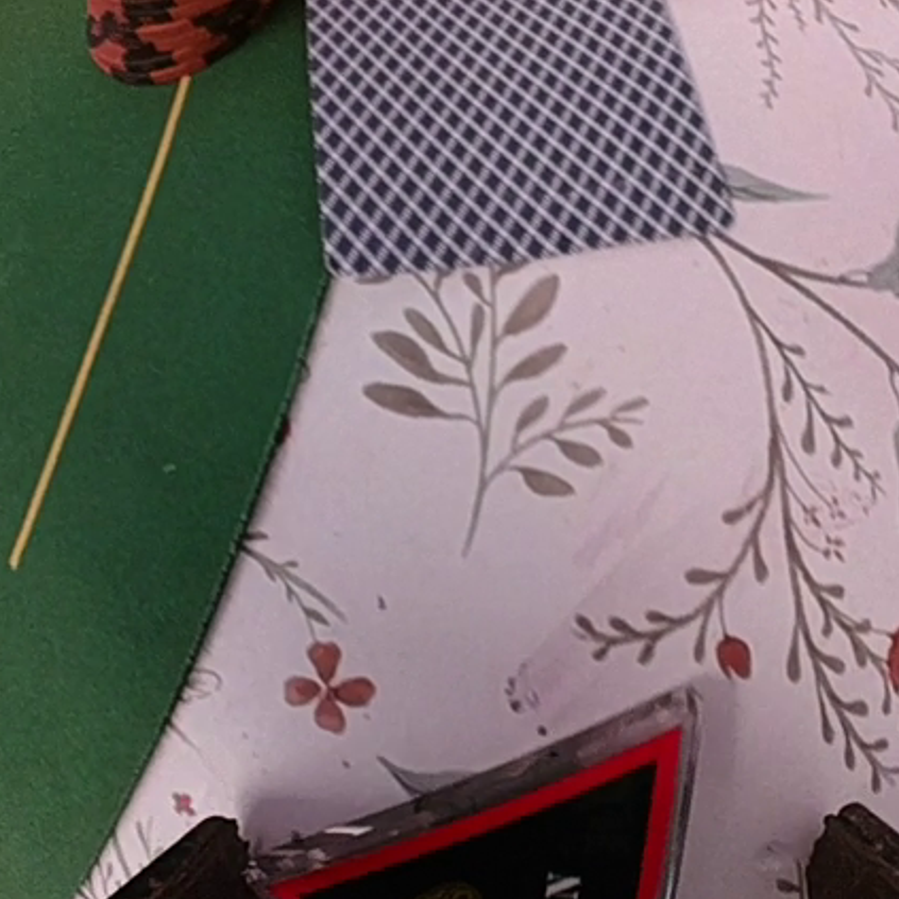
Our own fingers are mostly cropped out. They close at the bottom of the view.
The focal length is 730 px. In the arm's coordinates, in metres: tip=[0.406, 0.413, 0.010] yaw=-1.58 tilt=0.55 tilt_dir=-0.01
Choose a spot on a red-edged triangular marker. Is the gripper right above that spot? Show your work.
Red-edged triangular marker: pixel (511, 887)
Going straight down, the gripper lands at: (533, 859)
Gap right in the picture ~ -0.003 m
Gap up in the picture ~ -0.002 m
Picture right, in the arm's axes = (cos(yaw), sin(yaw)) = (cos(-1.58), sin(-1.58)) = (-0.009, -1.000)
Picture up, in the arm's axes = (-sin(yaw), cos(yaw)) = (1.000, -0.009)
Move = gap right * picture right + gap up * picture up = -0.003 * (-0.009, -1.000) + (-0.002) * (1.000, -0.009) = (-0.002, 0.003) m
New position = tip + move = (0.406, 0.413) + (-0.002, 0.003) = (0.404, 0.416) m
Distance to move = sqrt((-0.002)**2 + 0.003**2) = 0.004 m
Lined up (within 0.02 m)? 0.004 < 0.02, so yes
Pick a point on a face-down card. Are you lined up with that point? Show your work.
Face-down card: pixel (511, 120)
Going straight down, the gripper lands at: (533, 859)
Gap right in the picture ~ -0.001 m
Gap up in the picture ~ 0.112 m
Picture right, in the arm's axes = (cos(yaw), sin(yaw)) = (cos(-1.58), sin(-1.58)) = (-0.009, -1.000)
Picture up, in the arm's axes = (-sin(yaw), cos(yaw)) = (1.000, -0.009)
Move = gap right * picture right + gap up * picture up = -0.001 * (-0.009, -1.000) + 0.112 * (1.000, -0.009) = (0.112, 0.000) m
New position = tip + move = (0.406, 0.413) + (0.112, 0.000) = (0.518, 0.413) m
Distance to move = sqrt(0.112**2 + 0.000**2) = 0.112 m
Lined up (within 0.02 m)? 0.112 >= 0.02, so no
